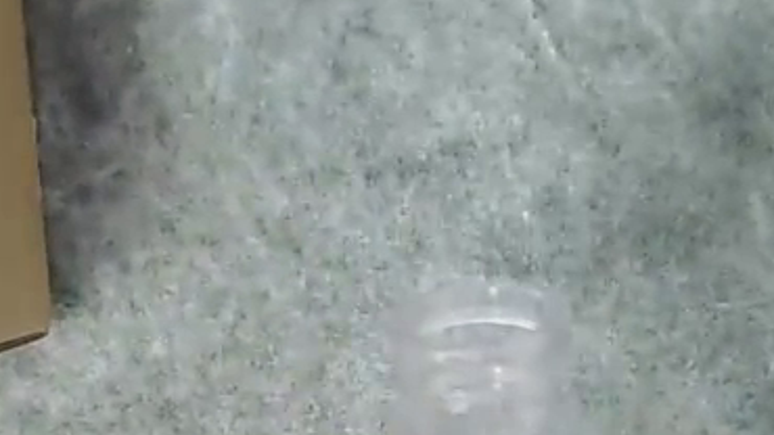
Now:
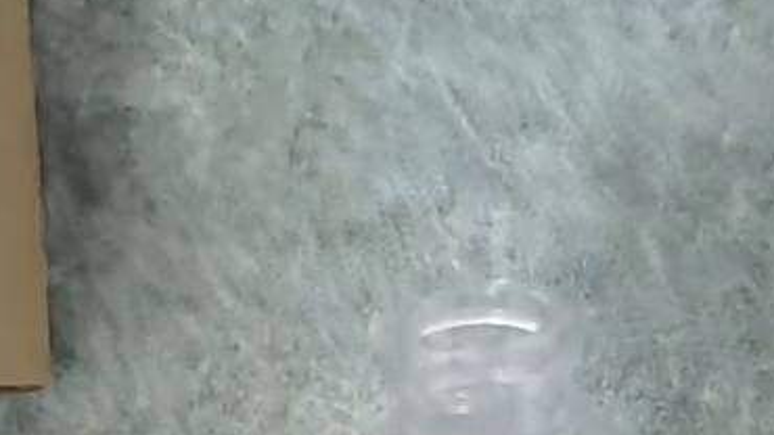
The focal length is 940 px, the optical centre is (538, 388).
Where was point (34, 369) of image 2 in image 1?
[32, 320]
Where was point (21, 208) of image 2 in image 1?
[13, 126]
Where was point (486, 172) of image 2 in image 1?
[567, 106]
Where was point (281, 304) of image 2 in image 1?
[318, 250]
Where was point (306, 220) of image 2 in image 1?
[350, 151]
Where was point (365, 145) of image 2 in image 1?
[423, 62]
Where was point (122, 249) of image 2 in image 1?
[132, 172]
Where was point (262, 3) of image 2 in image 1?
out of view
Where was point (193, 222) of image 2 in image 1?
[216, 145]
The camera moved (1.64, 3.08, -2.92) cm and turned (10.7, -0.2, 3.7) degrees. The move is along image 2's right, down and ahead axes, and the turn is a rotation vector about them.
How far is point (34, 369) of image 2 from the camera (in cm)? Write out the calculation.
Same point in image 1: (32, 320)
Lens distortion: small
With the camera's turn undone = (32, 320) rotated by (-10.7, 0.2, -3.7) degrees = (35, 529)
Shift in y = 529 − 369 = 160 px
Pixels from centre = 529 − 388 = 141 px
Depth = (focal length × move down − pixels from centre × move ahead) / shift = (940 × 3.08 − 141 × (-2.92)) / 160 = (2895.2 − (-411.72)) / 160 = 3306.92 / 160 = 20.7 cm
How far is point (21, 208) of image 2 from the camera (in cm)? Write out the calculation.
Same point in image 1: (13, 126)
Lens distortion: small
With the camera's turn undone = (13, 126) rotated by (-10.7, 0.2, -3.7) degrees = (23, 341)
Shift in y = 341 − 208 = 133 px
Pixels from centre = 341 − 388 = -47 px
Depth = (focal length × move down − pixels from centre × move ahead) / shift = (940 × 3.08 − (-47) × (-2.92)) / 133 = (2895.2 − 137.24) / 133 = 2757.96 / 133 = 20.7 cm
